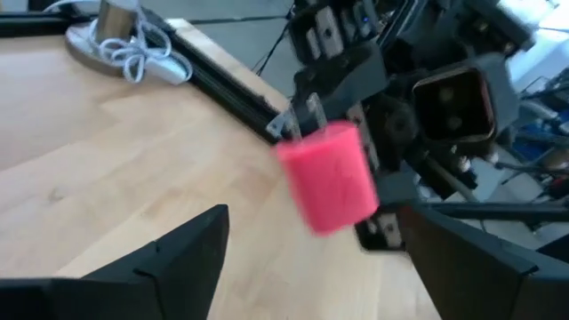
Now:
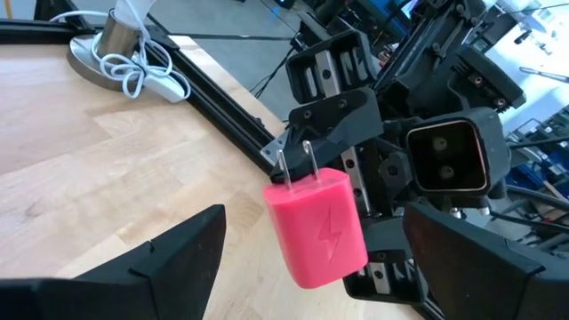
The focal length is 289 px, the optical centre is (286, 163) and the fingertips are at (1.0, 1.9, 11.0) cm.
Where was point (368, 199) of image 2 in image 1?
[377, 155]
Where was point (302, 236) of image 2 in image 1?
[314, 184]
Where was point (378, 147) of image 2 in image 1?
[384, 102]
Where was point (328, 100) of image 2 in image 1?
[330, 60]
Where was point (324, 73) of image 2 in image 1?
[326, 32]
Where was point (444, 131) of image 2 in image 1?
[450, 81]
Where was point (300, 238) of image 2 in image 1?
[311, 186]
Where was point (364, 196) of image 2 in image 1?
[373, 152]
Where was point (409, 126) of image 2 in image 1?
[415, 79]
